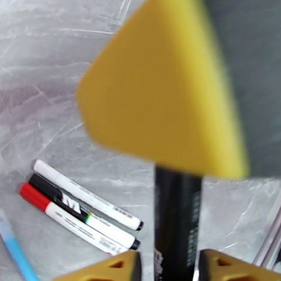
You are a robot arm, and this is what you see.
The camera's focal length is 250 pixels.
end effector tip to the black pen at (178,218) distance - 2.9 centimeters.
